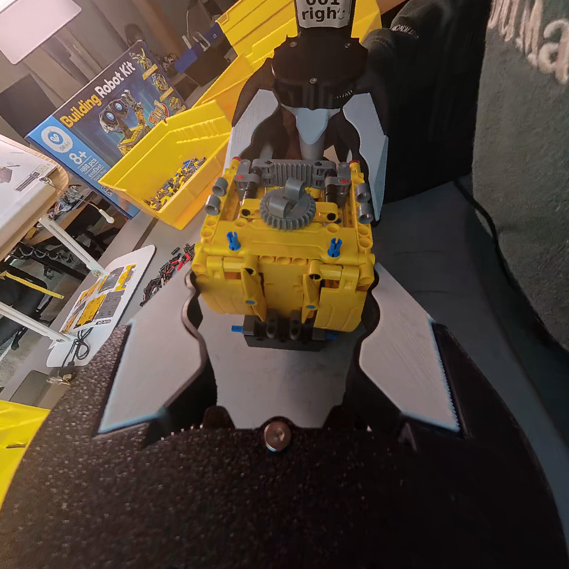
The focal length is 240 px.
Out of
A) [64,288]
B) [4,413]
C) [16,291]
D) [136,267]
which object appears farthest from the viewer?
[64,288]

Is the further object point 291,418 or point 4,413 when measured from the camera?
point 4,413

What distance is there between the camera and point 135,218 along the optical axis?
0.609 metres

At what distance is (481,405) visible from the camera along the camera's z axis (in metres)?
0.062

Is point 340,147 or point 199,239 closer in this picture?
point 340,147

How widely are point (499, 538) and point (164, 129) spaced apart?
2.496ft

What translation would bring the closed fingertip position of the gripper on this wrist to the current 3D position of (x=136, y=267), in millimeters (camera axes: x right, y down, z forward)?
(-270, -17, 281)

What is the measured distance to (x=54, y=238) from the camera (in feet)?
5.299

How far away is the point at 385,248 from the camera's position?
208 millimetres

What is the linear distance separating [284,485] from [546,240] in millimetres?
133

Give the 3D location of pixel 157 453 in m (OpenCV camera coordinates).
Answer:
(-0.026, 0.035, 0.049)

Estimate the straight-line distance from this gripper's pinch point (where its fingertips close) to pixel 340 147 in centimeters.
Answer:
15.1

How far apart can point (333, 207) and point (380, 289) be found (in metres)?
0.052

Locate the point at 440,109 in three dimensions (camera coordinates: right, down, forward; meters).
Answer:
(0.156, -0.175, 0.239)

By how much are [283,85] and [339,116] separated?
5.4cm

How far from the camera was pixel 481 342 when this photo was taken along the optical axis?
0.142 m

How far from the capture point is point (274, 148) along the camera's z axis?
0.707ft

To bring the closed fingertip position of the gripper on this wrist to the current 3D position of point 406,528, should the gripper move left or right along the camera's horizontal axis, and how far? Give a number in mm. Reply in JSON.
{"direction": "right", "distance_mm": 20}

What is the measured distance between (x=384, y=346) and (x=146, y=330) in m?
0.082

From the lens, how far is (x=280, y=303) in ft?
0.463

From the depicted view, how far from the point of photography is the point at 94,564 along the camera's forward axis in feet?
0.120

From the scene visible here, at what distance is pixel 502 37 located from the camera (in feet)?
0.332

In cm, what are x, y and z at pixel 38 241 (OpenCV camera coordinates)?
(-163.8, -28.5, 158.6)

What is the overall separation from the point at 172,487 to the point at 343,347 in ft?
0.492

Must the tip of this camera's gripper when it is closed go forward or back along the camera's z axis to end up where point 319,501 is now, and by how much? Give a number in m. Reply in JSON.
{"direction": "back", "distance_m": 0.110}

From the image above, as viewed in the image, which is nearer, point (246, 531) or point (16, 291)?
point (246, 531)

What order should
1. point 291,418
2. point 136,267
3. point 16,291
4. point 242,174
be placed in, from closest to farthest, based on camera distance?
1. point 242,174
2. point 291,418
3. point 136,267
4. point 16,291
